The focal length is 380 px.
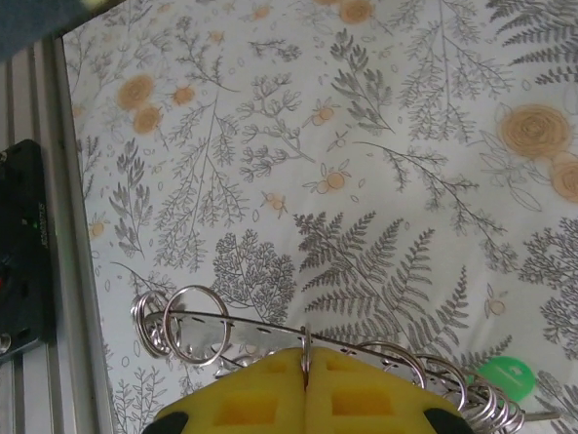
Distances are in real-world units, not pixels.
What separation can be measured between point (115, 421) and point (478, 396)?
0.708ft

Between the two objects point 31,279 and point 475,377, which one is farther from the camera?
point 31,279

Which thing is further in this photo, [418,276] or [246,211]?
[246,211]

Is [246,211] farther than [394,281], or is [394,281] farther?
[246,211]

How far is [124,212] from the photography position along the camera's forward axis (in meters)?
0.307

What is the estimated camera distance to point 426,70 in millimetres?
276

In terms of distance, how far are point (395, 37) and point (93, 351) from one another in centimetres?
32.4

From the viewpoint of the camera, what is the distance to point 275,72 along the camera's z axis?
0.318 meters

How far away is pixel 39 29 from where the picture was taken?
2.16 inches

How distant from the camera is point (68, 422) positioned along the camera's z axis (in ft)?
0.824

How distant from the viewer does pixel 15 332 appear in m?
0.277

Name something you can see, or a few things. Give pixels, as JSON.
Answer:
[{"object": "keyring", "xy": [241, 332]}]

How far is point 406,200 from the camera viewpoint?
0.795 ft

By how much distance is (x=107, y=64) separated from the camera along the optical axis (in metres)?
0.390

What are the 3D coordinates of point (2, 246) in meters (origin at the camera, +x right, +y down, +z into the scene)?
(-0.212, 0.022, 0.285)

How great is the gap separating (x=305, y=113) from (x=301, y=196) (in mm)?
71

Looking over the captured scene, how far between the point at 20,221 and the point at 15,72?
8.89 inches

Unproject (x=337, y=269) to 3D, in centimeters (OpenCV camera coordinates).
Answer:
(3.1, 3.3, 23.8)
